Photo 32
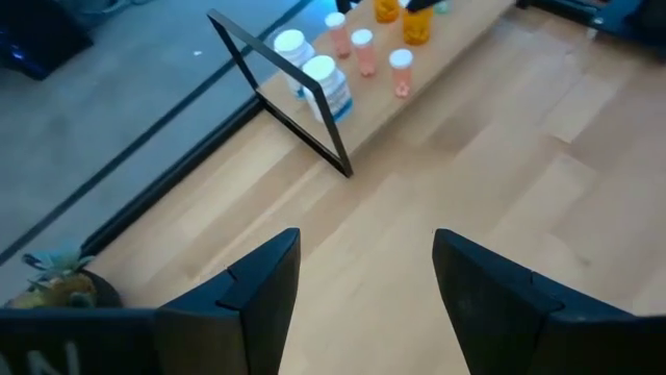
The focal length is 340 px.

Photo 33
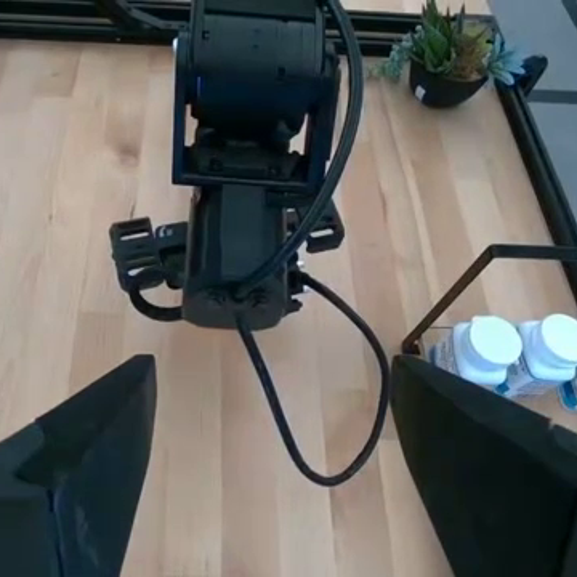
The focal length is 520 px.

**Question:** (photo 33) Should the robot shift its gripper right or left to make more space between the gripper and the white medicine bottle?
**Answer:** Left.

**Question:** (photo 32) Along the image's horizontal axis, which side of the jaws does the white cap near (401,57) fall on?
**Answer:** Right.

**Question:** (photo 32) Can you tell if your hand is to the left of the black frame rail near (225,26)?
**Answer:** No.

